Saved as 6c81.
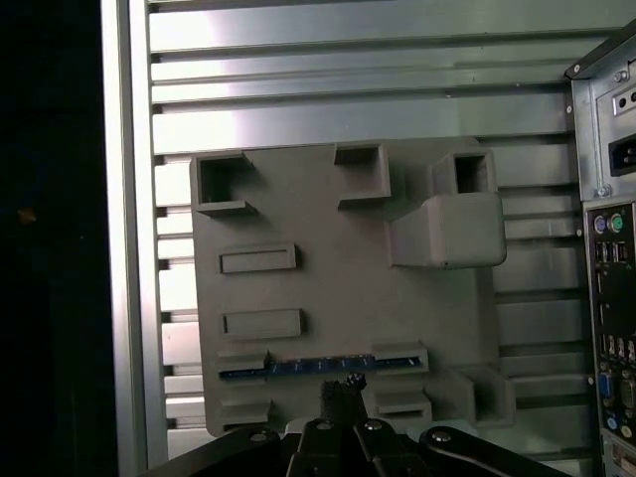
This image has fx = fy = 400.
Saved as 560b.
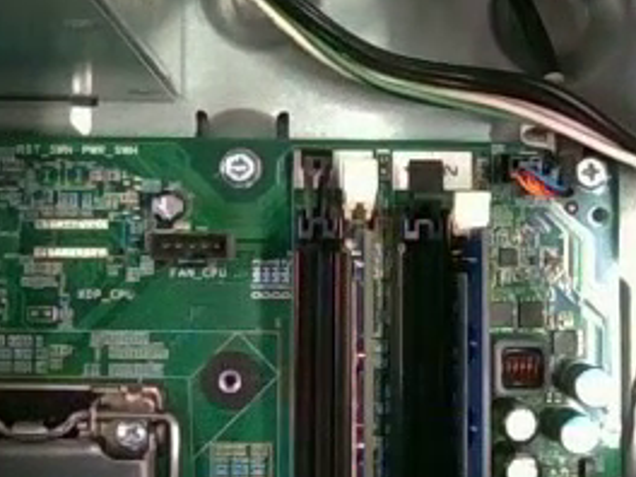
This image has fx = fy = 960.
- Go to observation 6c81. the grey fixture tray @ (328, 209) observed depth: 11.4 inches
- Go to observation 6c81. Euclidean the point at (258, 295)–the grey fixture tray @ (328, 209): 3.2 inches
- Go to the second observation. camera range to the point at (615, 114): 8.2 inches
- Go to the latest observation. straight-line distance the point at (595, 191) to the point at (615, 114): 0.9 inches
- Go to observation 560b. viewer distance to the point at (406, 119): 8.0 inches
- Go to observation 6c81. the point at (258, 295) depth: 11.3 inches
